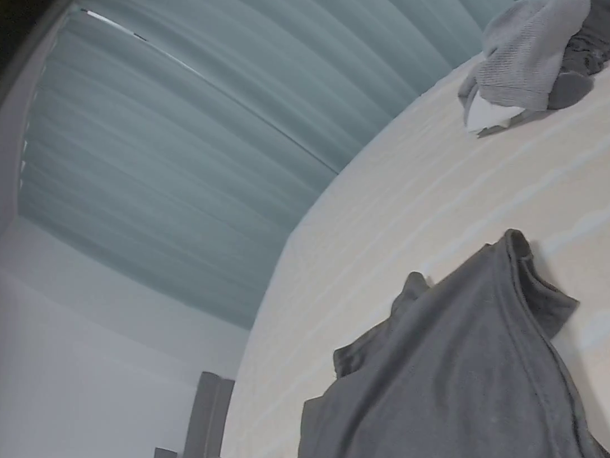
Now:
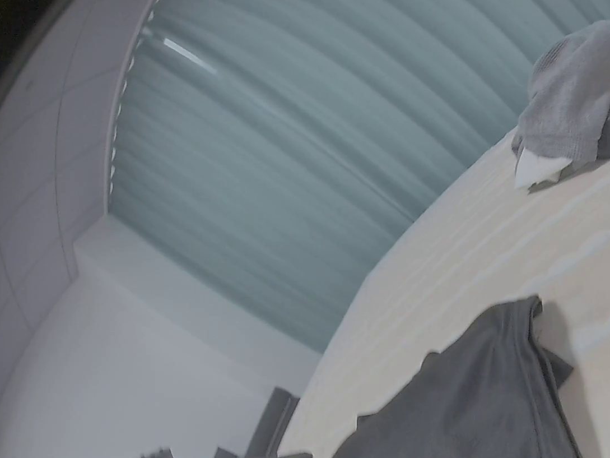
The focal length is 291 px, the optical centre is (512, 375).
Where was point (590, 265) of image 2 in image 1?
[550, 193]
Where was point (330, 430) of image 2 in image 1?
[291, 382]
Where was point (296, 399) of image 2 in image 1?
[227, 379]
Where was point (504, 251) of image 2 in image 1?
[464, 187]
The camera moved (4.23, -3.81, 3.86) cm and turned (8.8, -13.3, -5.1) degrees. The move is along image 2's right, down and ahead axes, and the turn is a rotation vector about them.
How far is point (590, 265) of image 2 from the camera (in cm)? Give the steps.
Same point in image 1: (550, 193)
Lens distortion: too large to triangulate
Depth ~ 17.7 cm
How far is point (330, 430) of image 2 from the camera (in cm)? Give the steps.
Same point in image 1: (291, 382)
Lens distortion: too large to triangulate
Depth ~ 42.4 cm
